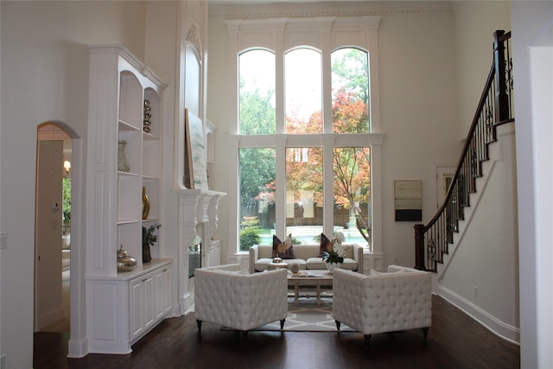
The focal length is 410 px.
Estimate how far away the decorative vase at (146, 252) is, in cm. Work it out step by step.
Opposite edges: (146, 242), (147, 263)
Actual span: about 27.4 cm
Apparent span = sqrt((147 - 146)^2 + (263 - 242)^2) = 21 px
Depth = focal length * actual span / apparent span = 410 * 27.4 / 21 = 535.0 cm
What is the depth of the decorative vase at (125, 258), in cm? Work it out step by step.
Opposite edges: (122, 244), (122, 272)
Actual span: about 32.0 cm
Apparent span = 272 - 244 = 28 px
Depth = focal length * actual span / apparent span = 410 * 32.0 / 28 = 468.6 cm
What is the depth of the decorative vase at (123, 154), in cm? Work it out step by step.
Opposite edges: (124, 140), (124, 172)
Actual span: about 38.4 cm
Apparent span = 172 - 140 = 32 px
Depth = focal length * actual span / apparent span = 410 * 38.4 / 32 = 492.0 cm
